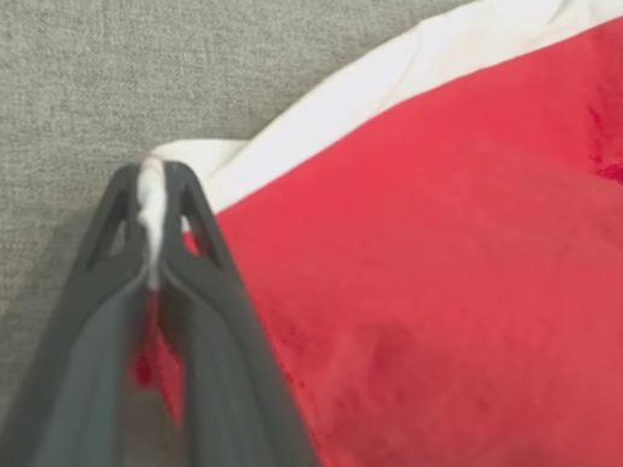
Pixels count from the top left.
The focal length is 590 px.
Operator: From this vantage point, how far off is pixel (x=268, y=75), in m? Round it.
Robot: 0.15m, roughly.
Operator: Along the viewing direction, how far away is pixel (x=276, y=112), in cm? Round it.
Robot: Roughly 15cm.
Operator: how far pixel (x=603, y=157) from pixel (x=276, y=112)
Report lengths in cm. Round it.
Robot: roughly 11cm
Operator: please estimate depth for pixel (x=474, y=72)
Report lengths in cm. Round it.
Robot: Around 19cm.
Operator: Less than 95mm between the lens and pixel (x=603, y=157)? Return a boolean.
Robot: false
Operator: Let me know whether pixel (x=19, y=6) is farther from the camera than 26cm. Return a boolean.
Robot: false
